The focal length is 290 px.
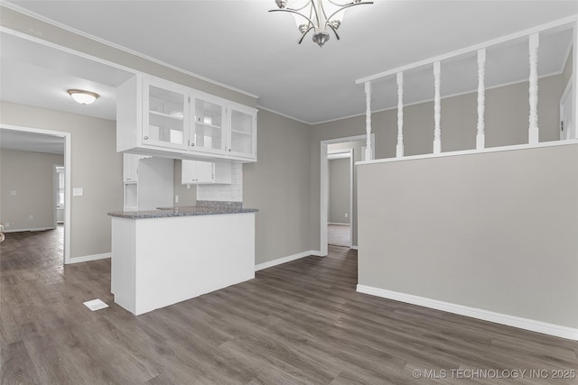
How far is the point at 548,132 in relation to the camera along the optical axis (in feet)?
11.0

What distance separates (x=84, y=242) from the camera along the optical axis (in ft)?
16.3

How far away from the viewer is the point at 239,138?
13.0 ft

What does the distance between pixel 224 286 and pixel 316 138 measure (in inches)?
131

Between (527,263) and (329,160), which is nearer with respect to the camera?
(527,263)

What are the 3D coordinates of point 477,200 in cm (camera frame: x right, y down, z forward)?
(181, 8, 275)

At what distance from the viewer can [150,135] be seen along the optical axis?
2.91 m

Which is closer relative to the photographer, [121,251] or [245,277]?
[121,251]

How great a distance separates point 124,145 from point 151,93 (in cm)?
61

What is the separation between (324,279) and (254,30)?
3.12 meters

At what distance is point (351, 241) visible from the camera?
20.5 ft

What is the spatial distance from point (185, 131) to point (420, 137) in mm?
3371

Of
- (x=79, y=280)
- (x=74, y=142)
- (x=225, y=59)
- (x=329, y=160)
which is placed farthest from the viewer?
(x=329, y=160)

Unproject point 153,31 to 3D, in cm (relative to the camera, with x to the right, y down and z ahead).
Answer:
(-116, -139, 246)

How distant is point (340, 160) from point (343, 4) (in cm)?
919

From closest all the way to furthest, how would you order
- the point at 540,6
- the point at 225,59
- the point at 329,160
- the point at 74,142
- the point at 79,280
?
1. the point at 540,6
2. the point at 225,59
3. the point at 79,280
4. the point at 74,142
5. the point at 329,160

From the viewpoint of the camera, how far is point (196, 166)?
4293 mm

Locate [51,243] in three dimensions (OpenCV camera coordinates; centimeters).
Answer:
(-547, 118, 658)

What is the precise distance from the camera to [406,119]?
447cm

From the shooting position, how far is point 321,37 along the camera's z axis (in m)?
1.91

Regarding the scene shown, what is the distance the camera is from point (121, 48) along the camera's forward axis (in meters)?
2.71

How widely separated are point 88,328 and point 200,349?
1.11 m

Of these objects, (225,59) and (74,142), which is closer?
(225,59)
